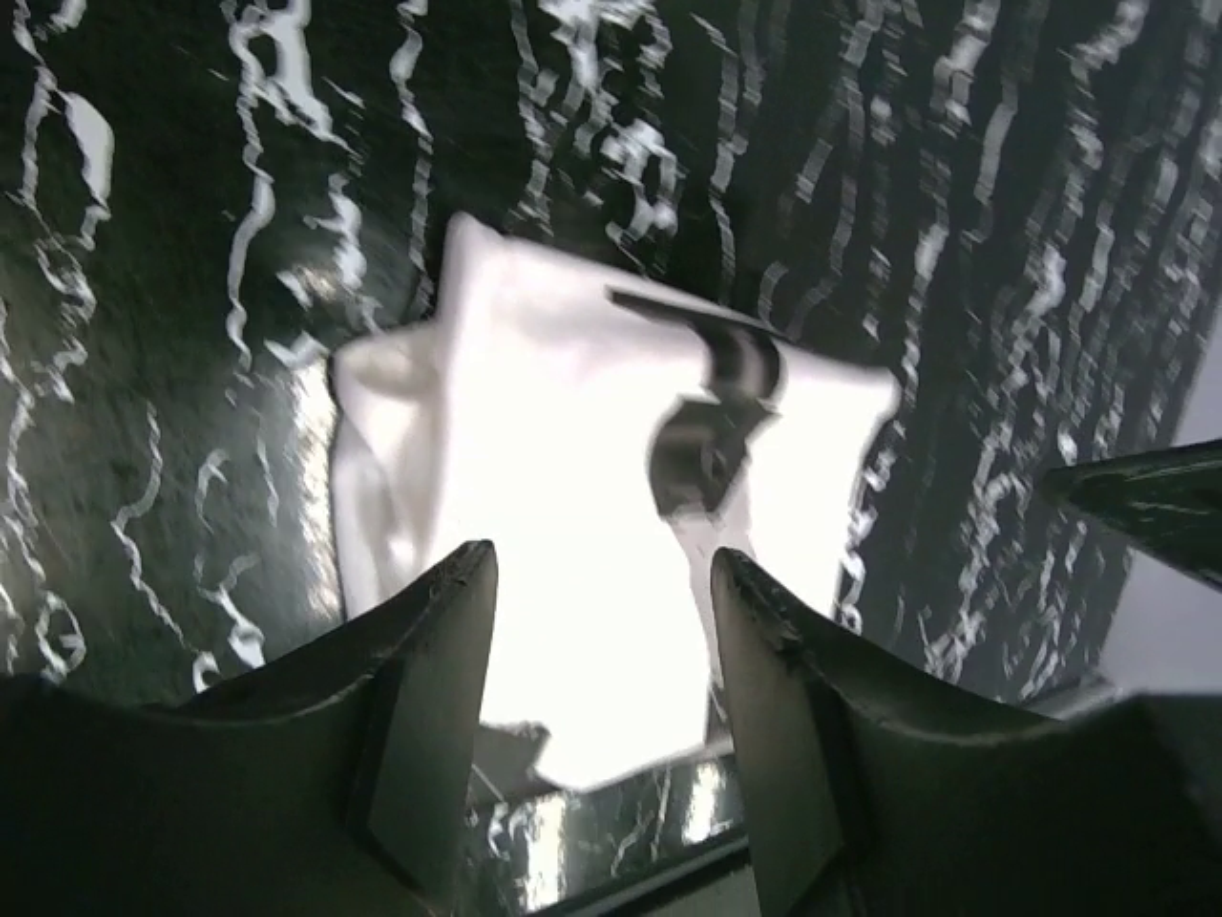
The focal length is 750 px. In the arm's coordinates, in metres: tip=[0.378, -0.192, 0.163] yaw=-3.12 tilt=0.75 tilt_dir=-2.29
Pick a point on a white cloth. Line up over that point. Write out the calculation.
White cloth: pixel (503, 419)
Where the gripper would land: (403, 410)
Offset right in the picture: about 0.028 m
Offset up in the picture: about -0.003 m
Picture right, in the arm's axes = (cos(yaw), sin(yaw)) = (cos(-3.12), sin(-3.12)) = (-1.000, -0.022)
Picture up, in the arm's axes = (-sin(yaw), cos(yaw)) = (0.022, -1.000)
Move = offset right * picture right + offset up * picture up = 0.028 * (-1.000, -0.022) + (-0.003) * (0.022, -1.000) = (-0.028, 0.002) m
Goal = tip + move = (0.378, -0.192) + (-0.028, 0.002) = (0.350, -0.190) m
Distance to move = sqrt((-0.028)^2 + 0.002^2) = 0.028 m
Already lined up (within 0.02 m)? 0.028 >= 0.02, so no
